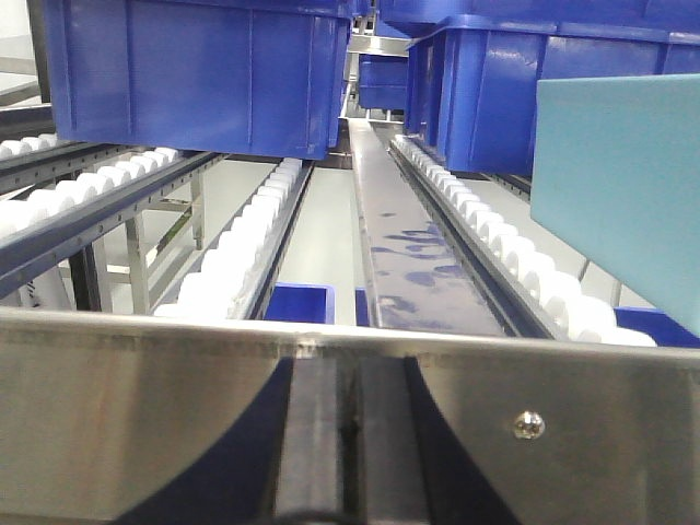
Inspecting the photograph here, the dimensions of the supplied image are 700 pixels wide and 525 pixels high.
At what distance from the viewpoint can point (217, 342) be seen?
0.161m

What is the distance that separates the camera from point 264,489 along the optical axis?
0.071 m

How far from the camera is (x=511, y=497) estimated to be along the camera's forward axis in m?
0.163

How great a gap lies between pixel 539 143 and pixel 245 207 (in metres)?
0.242

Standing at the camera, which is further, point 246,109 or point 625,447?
point 246,109

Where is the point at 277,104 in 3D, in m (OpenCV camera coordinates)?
(-0.071, -0.158, 0.639)

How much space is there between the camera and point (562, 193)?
1.297ft

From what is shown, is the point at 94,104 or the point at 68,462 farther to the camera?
the point at 94,104

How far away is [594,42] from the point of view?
59.8cm

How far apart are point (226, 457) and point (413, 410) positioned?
32 millimetres

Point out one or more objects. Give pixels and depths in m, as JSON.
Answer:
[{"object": "pale bin", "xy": [623, 197], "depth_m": 0.308}, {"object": "flat steel divider", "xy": [410, 252], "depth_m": 0.304}, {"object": "white roller lanes", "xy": [246, 242], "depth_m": 0.333}]

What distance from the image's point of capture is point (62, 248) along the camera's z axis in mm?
364

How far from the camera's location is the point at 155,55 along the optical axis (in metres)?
0.605

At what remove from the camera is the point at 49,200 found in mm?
383

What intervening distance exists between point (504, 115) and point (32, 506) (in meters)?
0.598

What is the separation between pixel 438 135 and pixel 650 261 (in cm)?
49.7

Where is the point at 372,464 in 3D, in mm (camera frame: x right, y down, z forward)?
(5, 33, 79)

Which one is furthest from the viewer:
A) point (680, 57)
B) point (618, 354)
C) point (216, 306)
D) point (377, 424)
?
point (680, 57)
